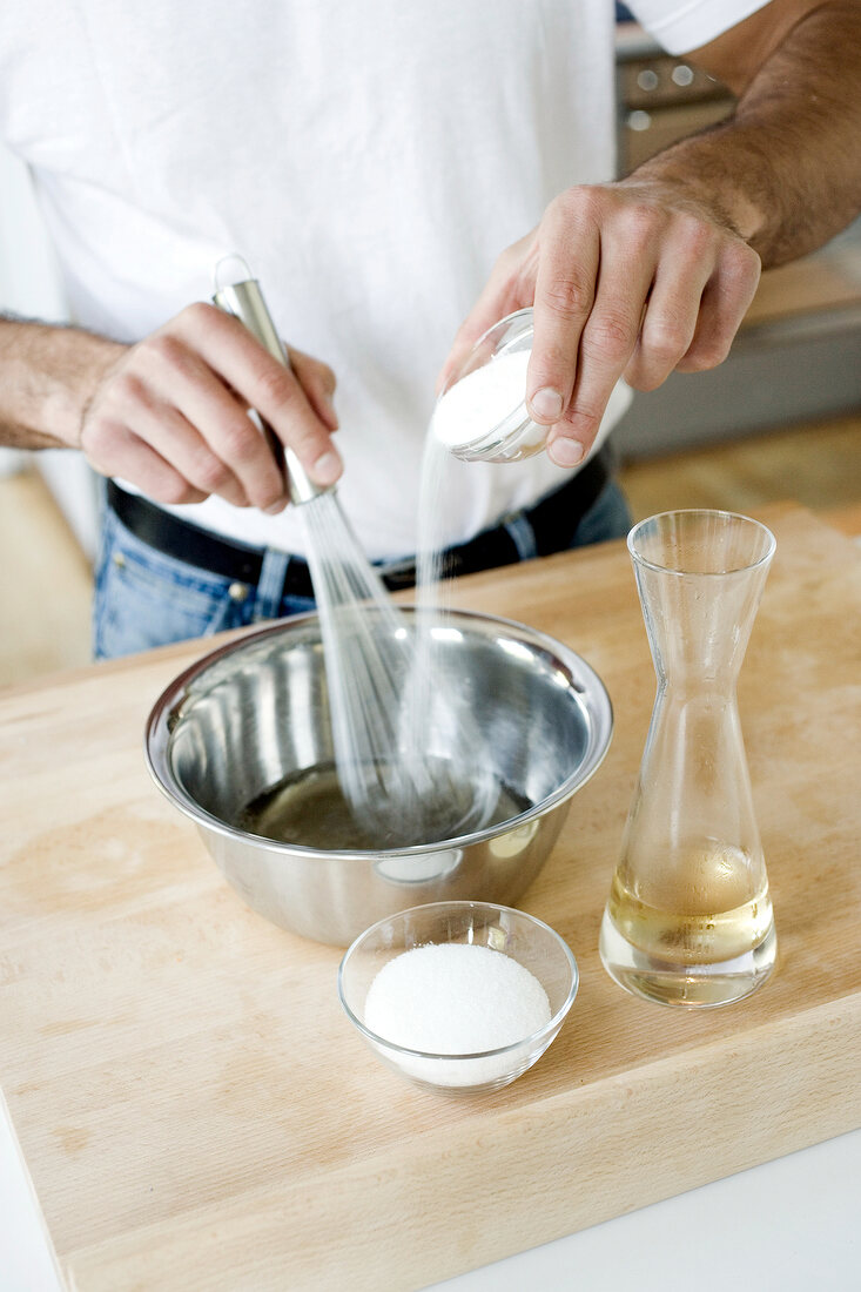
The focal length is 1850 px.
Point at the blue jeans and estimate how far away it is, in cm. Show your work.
Pixel: (221, 605)
Edge pixels: (93, 609), (629, 519)
Apparent size = sqrt((629 - 93)**2 + (609 - 519)**2) = 544 px
Physical size ~ 34.6 cm
Depth = focal length * physical size / apparent size = 1850 * 34.6 / 544 = 117.7 cm
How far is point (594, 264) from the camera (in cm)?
81.2
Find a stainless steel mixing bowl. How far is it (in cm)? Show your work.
Pixel: (290, 735)
Edge pixels: (157, 782), (604, 751)
Apparent size = sqrt((604 - 157)**2 + (782 - 751)**2) = 448 px
Physical size ~ 22.2 cm
Depth = focal length * physical size / apparent size = 1850 * 22.2 / 448 = 91.7 cm
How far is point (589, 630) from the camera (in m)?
1.084
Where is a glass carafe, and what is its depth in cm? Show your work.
Pixel: (693, 774)
Edge pixels: (685, 1003), (701, 511)
Apparent size = sqrt((701 - 685)**2 + (1003 - 511)**2) = 492 px
Physical size ~ 20.7 cm
Depth = focal length * physical size / apparent size = 1850 * 20.7 / 492 = 77.8 cm
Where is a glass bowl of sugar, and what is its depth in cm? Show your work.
Pixel: (459, 993)
Edge pixels: (341, 993), (576, 993)
Apparent size = 576 - 341 = 235 px
Physical size ~ 9.7 cm
Depth = focal length * physical size / apparent size = 1850 * 9.7 / 235 = 76.4 cm
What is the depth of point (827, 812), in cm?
90.7
